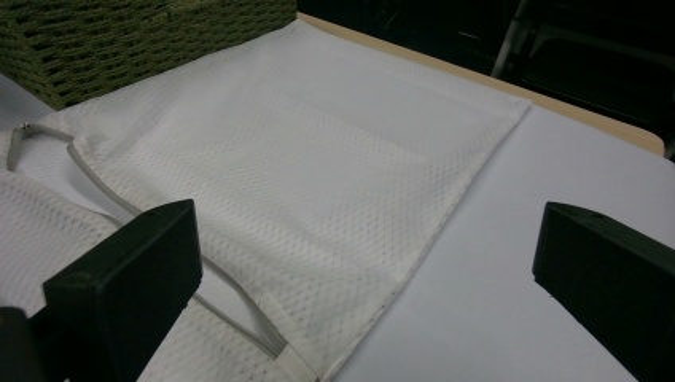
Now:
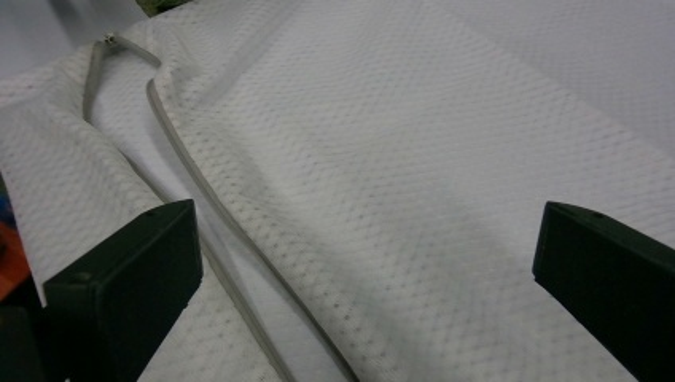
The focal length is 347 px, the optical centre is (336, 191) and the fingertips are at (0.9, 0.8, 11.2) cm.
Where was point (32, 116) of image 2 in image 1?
out of view
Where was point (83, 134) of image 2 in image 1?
[18, 180]
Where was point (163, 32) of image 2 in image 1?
[73, 117]
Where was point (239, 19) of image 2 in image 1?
[133, 106]
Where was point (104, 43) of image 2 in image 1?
[21, 130]
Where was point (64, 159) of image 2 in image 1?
[2, 199]
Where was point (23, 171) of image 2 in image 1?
out of view
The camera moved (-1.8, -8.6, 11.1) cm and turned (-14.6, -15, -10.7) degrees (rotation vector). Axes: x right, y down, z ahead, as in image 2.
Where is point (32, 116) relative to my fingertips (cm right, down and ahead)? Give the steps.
In image 1: out of view, so can't triangulate
Estimated depth ≈ 20.5 cm
Right of the camera ≈ -18.1 cm
Down from the camera ≈ -4.5 cm
Offset = (right, down, depth) - fingertips = (-18.1, -4.5, 20.5) - (0.9, 0.8, 11.2) = (-19.0, -5.3, 9.3) cm
If I closed now, would that point be between the fingertips? no
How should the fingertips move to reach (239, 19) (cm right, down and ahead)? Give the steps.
In image 1: (133, 106)
Lens distortion: small
Corrected for the turn = (133, 106) rotated by (14.6, 15, 10.7) degrees = (253, -10)
Disparity in y = -10 - 19 = -29 px
Pixels from centre = -10 - 191 = -201 px
Depth = (focal length · move down - pixels from centre · move ahead) / disparity = (347 · (-8.6) - (-201) · 11.1) / (-29) = (-2984.2 - (-2231.1)) / (-29) = -753.1 / (-29) = 26.0 cm
Right of the camera ≈ -7.3 cm
Down from the camera ≈ -13.1 cm
Offset = (right, down, depth) - fingertips = (-7.3, -13.1, 26.0) - (0.9, 0.8, 11.2) = (-8.2, -13.9, 14.8) cm
If I closed now, would that point be between the fingertips? no
